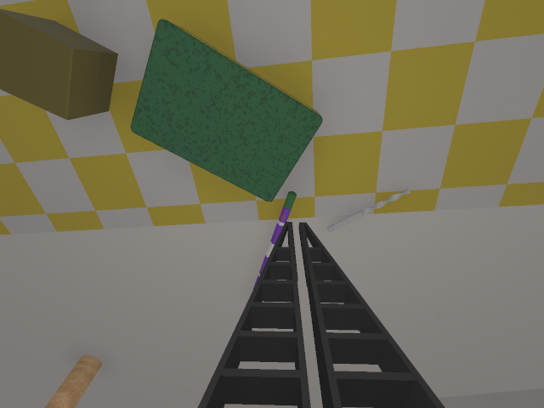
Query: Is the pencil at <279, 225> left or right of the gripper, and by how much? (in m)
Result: 0.007 left
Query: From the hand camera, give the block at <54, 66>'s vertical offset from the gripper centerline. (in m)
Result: 0.071 up
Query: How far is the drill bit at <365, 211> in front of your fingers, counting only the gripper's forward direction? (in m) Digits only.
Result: 0.080
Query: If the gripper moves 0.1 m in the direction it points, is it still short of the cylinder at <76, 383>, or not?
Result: No.
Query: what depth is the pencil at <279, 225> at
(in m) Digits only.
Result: 0.216
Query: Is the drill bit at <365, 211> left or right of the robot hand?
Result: right
